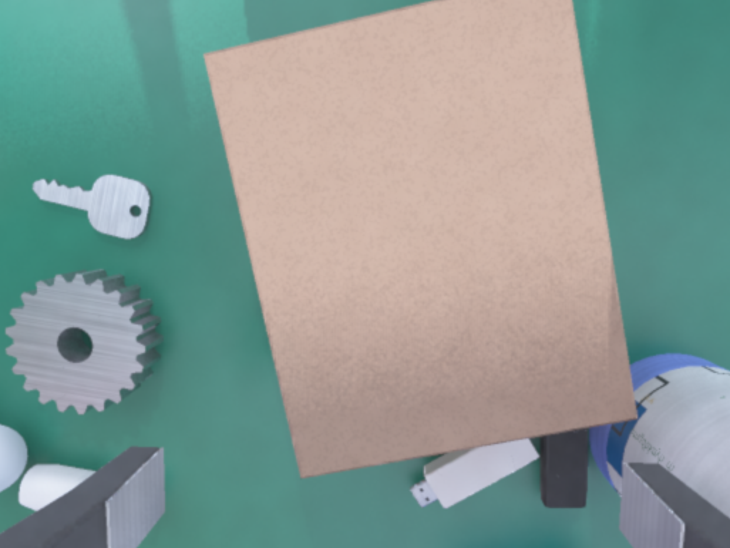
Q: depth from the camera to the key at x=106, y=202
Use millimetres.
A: The camera is 179 millimetres from the key at x=106, y=202.
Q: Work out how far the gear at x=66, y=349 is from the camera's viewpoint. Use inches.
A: The depth is 7.0 inches.
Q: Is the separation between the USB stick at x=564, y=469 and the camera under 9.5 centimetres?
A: nope
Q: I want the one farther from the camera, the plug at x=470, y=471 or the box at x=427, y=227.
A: Looks like the plug.
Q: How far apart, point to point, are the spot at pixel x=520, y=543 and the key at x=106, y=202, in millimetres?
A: roughly 178 millimetres
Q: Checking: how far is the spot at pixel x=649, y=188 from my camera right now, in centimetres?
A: I'd say 17.5 centimetres.
